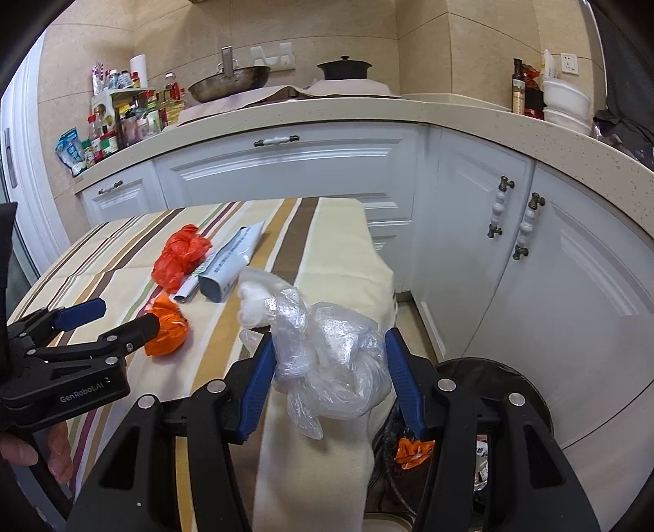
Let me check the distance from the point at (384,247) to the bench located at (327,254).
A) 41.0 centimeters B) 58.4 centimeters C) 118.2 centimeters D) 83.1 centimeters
B
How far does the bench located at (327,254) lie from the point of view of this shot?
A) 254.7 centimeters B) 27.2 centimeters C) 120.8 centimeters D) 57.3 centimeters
B
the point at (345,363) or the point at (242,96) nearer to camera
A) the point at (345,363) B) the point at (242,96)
A
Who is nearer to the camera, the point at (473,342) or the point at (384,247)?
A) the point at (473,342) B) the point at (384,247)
A
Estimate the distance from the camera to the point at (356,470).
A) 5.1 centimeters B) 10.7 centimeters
B
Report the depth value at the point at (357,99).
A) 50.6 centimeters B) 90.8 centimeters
A
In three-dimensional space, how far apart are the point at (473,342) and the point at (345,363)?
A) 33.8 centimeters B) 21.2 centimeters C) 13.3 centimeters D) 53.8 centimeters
D
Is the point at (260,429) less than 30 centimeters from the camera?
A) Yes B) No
A
